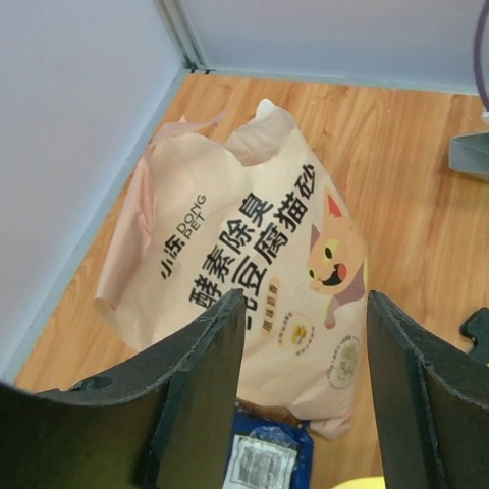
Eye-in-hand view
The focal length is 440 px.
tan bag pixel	column 226, row 233
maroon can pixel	No maroon can in view.
